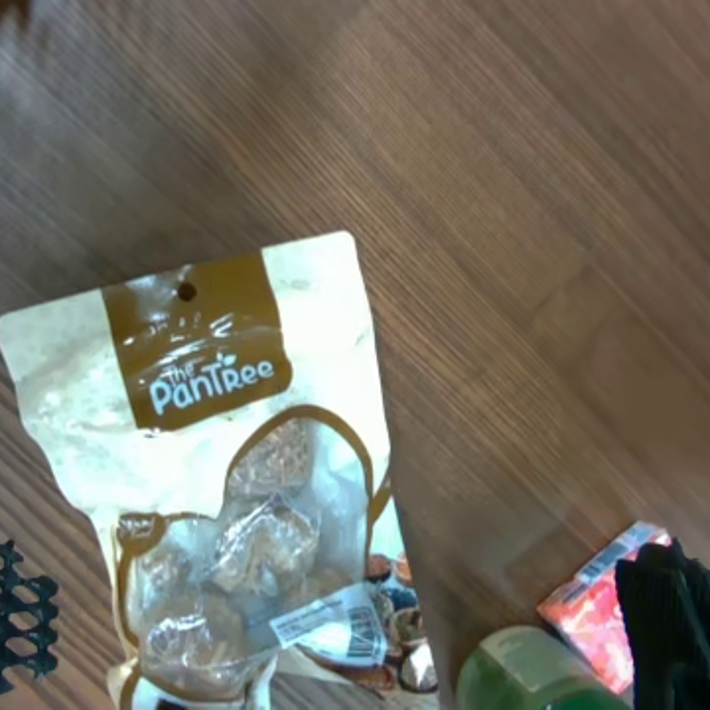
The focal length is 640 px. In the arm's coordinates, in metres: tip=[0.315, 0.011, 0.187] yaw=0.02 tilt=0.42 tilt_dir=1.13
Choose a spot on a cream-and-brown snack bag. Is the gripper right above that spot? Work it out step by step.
Cream-and-brown snack bag: at (196, 371)
Where the gripper would land: (223, 403)
Error right in the image ≈ -0.011 m
Error up in the image ≈ 0.013 m
Image right, in the arm's axes = (cos(yaw), sin(yaw)) = (cos(0.02), sin(0.02)) = (1.000, 0.020)
Image up, in the arm's axes = (-sin(yaw), cos(yaw)) = (-0.020, 1.000)
Move = error right · image right + error up · image up = -0.011 · (1.000, 0.020) + 0.013 · (-0.020, 1.000) = (-0.011, 0.013) m
Goal = tip + move = (0.315, 0.011) + (-0.011, 0.013) = (0.304, 0.024) m
Length of the move = √((-0.011)² + 0.013²) = 0.017 m
Lined up (within 0.02 m)? 0.017 < 0.02, so yes
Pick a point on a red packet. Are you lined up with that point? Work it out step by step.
Red packet: at (580, 612)
Where the gripper would land: (223, 403)
Error right in the image ≈ 0.185 m
Error up in the image ≈ -0.115 m
Image right, in the arm's axes = (cos(yaw), sin(yaw)) = (cos(0.02), sin(0.02)) = (1.000, 0.020)
Image up, in the arm's axes = (-sin(yaw), cos(yaw)) = (-0.020, 1.000)
Move = error right · image right + error up · image up = 0.185 · (1.000, 0.020) + (-0.115) · (-0.020, 1.000) = (0.187, -0.111) m
Goal = tip + move = (0.315, 0.011) + (0.187, -0.111) = (0.502, -0.100) m
Length of the move = √(0.187² + (-0.111)²) = 0.217 m
Lined up (within 0.02 m)? 0.217 ≥ 0.02, so no
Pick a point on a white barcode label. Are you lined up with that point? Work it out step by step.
White barcode label: at (332, 628)
Where the gripper would land: (223, 403)
Error right in the image ≈ 0.045 m
Error up in the image ≈ -0.095 m
Image right, in the arm's axes = (cos(yaw), sin(yaw)) = (cos(0.02), sin(0.02)) = (1.000, 0.020)
Image up, in the arm's axes = (-sin(yaw), cos(yaw)) = (-0.020, 1.000)
Move = error right · image right + error up · image up = 0.045 · (1.000, 0.020) + (-0.095) · (-0.020, 1.000) = (0.047, -0.094) m
Goal = tip + move = (0.315, 0.011) + (0.047, -0.094) = (0.362, -0.083) m
Length of the move = √(0.047² + (-0.094)²) = 0.105 m
Lined up (within 0.02 m)? 0.105 ≥ 0.02, so no
